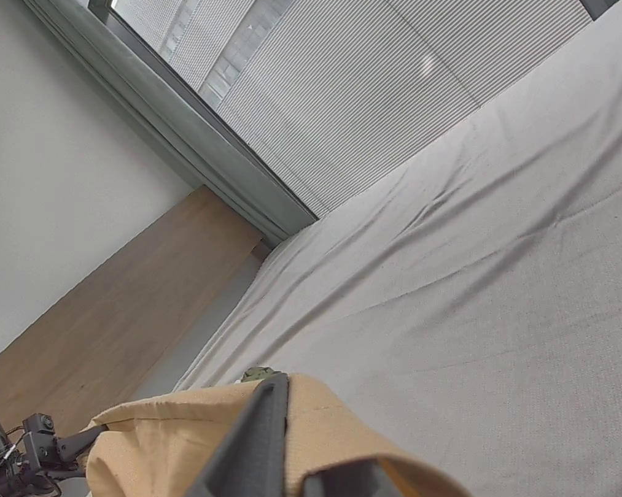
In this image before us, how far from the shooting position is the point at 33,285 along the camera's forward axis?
2.848ft

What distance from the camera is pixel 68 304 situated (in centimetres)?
89.1

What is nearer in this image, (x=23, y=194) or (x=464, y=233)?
(x=464, y=233)

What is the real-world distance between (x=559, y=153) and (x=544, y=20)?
0.726 m

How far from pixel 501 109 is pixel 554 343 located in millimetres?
686

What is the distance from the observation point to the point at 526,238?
35.6cm

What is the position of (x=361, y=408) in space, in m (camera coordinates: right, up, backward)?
(0.063, -0.196, -0.371)

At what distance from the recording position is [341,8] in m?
0.925

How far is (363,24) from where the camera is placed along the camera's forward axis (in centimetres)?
93.7

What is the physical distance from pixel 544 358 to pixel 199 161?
140.0 cm

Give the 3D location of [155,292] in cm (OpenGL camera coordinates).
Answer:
(-57.5, -17.4, -110.4)

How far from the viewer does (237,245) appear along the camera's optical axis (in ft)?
4.667

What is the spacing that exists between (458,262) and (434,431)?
0.239 m

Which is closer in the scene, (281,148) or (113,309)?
(113,309)

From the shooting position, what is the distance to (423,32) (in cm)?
88.2

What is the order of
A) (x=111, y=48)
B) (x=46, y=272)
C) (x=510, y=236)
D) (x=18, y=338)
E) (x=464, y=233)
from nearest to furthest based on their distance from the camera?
(x=510, y=236), (x=464, y=233), (x=18, y=338), (x=46, y=272), (x=111, y=48)

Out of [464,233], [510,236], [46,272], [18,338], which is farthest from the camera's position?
[46,272]

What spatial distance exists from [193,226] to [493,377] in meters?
1.279

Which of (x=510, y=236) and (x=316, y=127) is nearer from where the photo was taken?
(x=510, y=236)

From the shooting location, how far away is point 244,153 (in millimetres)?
1415

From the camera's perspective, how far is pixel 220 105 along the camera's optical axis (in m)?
1.359

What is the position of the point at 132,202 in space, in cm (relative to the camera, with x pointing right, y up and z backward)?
(-77.9, 18.8, -126.0)

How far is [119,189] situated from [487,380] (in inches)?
56.91
